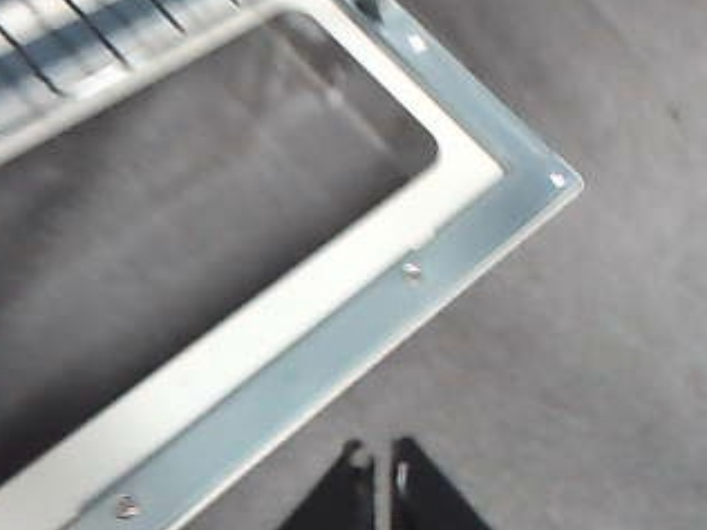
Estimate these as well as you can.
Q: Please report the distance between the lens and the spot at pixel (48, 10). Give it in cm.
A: Around 35.8 cm.
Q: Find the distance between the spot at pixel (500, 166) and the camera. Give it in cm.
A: Around 38.4 cm.
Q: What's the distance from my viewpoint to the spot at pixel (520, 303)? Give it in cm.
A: Around 40.5 cm.
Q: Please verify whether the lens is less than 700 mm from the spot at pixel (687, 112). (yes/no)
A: Yes.
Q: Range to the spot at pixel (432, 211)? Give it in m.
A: Around 0.367 m.
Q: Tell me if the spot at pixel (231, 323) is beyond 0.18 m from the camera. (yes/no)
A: Yes.
